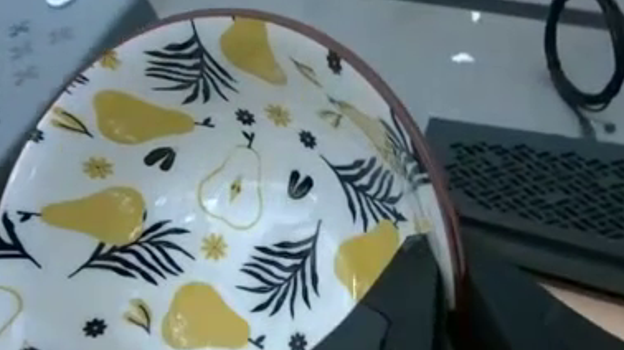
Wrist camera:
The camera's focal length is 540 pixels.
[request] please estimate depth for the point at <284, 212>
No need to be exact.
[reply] 14 centimeters.
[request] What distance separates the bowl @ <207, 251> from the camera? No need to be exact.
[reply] 15 centimeters.
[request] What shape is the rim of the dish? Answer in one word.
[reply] Round
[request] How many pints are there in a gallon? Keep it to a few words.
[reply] Eight pints.
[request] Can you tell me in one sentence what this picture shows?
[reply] A white bowl decorated with yellow pears and dark leaves is seen up close, with a dark perforated object and a black cable on the grey surface behind it.
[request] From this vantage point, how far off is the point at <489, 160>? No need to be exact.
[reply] 55 centimeters.
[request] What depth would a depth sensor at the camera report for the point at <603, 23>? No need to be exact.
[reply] 132 centimeters.
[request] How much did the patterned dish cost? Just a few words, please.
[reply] Can't tell from the photo.
